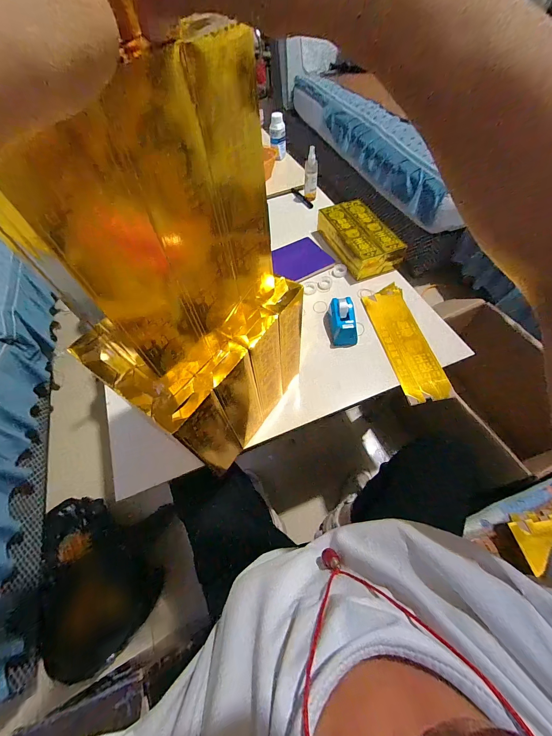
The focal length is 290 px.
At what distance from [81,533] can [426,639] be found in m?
1.132

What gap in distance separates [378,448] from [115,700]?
92.7cm

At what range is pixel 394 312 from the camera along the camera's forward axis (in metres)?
0.715

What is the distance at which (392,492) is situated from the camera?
773 mm

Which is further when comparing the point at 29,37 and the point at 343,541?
the point at 343,541

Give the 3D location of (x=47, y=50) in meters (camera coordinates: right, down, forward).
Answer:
(-0.074, -0.102, 0.093)

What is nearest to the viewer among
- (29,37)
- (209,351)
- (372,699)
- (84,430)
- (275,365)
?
(29,37)

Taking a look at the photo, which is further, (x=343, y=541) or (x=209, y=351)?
(x=209, y=351)

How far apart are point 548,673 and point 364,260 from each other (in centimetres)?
74.1

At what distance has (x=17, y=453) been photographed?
89.1 cm

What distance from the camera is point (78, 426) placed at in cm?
126.7

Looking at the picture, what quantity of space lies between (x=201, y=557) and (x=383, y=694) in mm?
512

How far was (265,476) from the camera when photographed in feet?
3.431

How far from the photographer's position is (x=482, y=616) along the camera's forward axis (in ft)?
0.547

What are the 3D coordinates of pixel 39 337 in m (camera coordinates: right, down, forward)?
(-0.887, -0.115, 1.076)

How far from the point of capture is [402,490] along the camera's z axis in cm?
75.6

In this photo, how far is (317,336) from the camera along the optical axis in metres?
0.693

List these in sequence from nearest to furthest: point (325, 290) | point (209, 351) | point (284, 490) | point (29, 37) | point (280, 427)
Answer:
1. point (29, 37)
2. point (209, 351)
3. point (280, 427)
4. point (325, 290)
5. point (284, 490)

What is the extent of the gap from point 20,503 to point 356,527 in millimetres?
1030

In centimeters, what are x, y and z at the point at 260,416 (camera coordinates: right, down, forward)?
(-2.9, 9.4, 55.5)

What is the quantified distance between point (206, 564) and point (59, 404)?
3.527 ft

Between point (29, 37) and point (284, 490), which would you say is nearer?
point (29, 37)

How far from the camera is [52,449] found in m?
1.189
